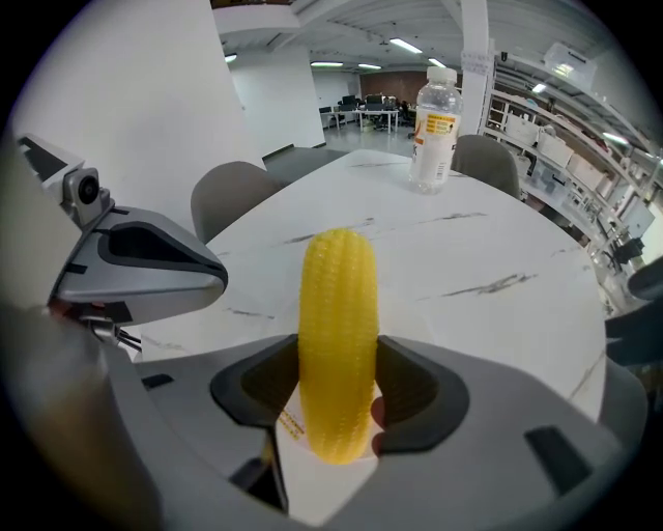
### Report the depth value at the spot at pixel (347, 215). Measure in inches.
9.2

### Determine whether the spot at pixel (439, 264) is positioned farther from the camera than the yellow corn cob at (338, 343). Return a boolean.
true

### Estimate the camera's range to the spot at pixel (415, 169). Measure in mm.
216

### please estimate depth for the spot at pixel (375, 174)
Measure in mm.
303

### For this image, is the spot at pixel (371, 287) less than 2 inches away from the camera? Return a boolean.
false

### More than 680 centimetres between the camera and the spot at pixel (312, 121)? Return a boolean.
false

